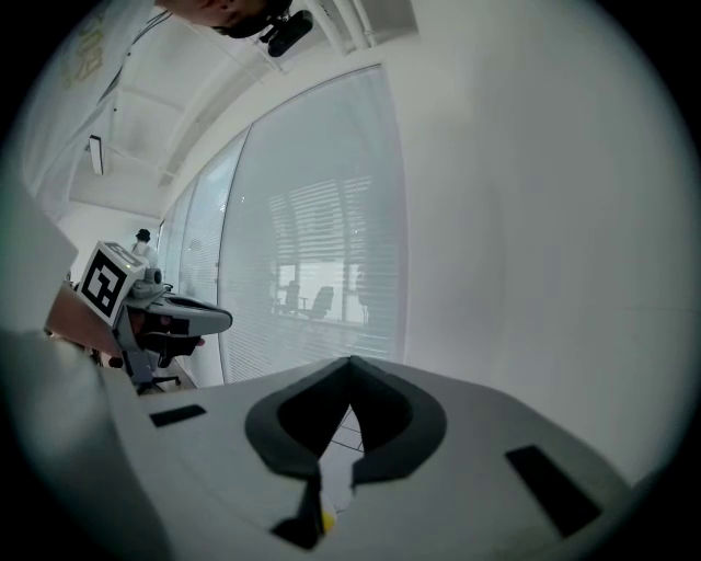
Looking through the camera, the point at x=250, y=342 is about 73.0 centimeters away.
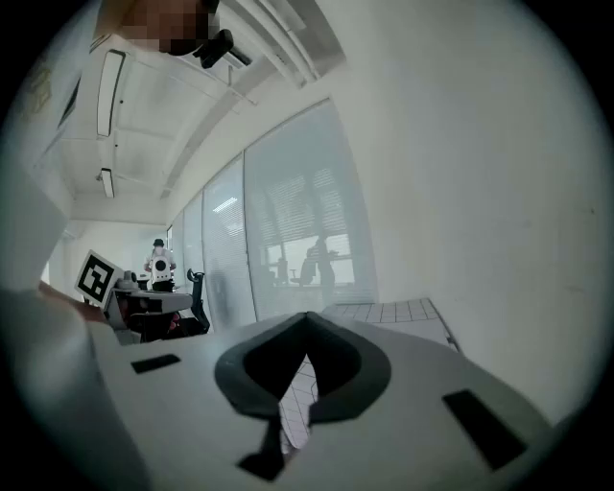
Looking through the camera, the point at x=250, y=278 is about 126.7 centimeters away.
